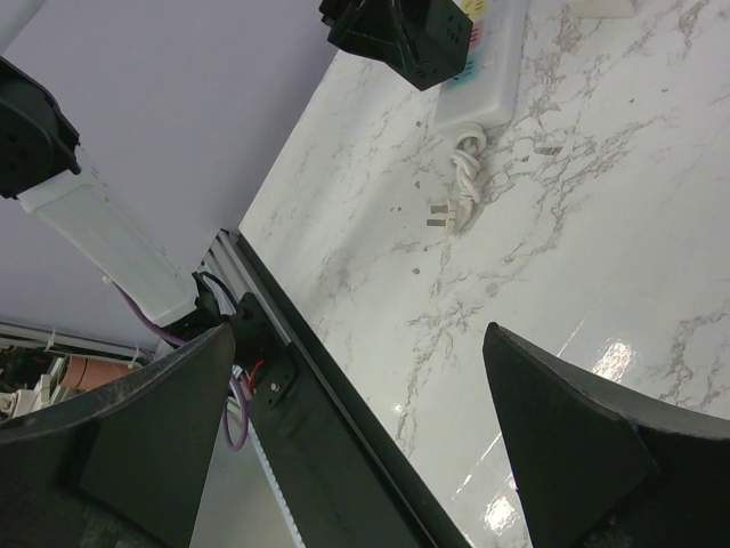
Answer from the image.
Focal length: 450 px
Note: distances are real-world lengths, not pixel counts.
Measured point to point, the spot at pixel (657,56) and the spot at pixel (600,183) are 4.4 inches apart.
Measured point to point, the spot at pixel (405,222) and the spot at pixel (337,272) are 4.5 inches apart.
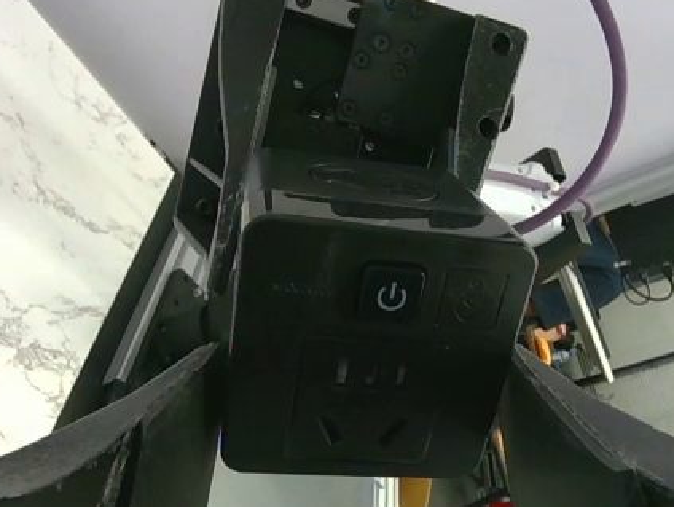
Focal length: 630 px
Measured point to point, the spot at pixel (368,40) and the spot at pixel (53,249) are 18.0 inches apart.
Measured point to point, the spot at pixel (641,93) and the spot at pixel (11,471) are 33.6 inches apart.
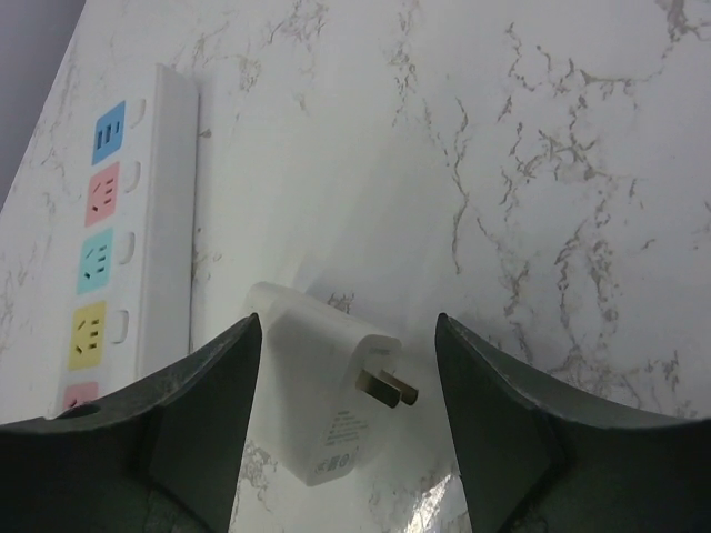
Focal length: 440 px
Measured point to point, the spot at pixel (452,458) and the spot at pixel (259,310) are 3.4 inches apart.
Measured point to point, the spot at pixel (193,257) and the spot at pixel (154,212) are 1.3 inches apart.
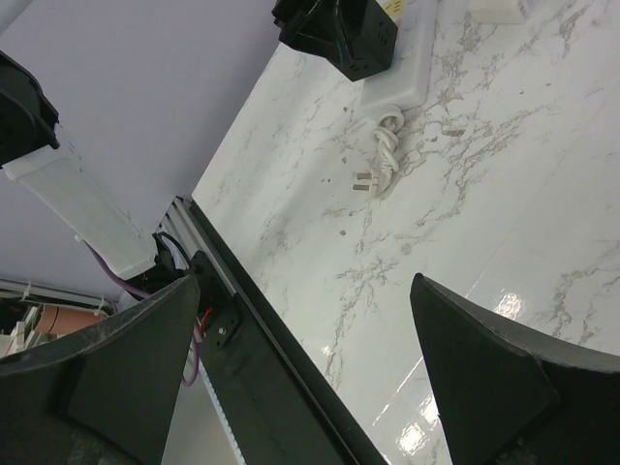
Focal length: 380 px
Measured point to point, the spot at pixel (581,56) and the spot at pixel (577,314) are 9.1 inches apart.
Measured point to point, the spot at pixel (317,403) and the spot at pixel (97,201) are 13.1 inches apart.
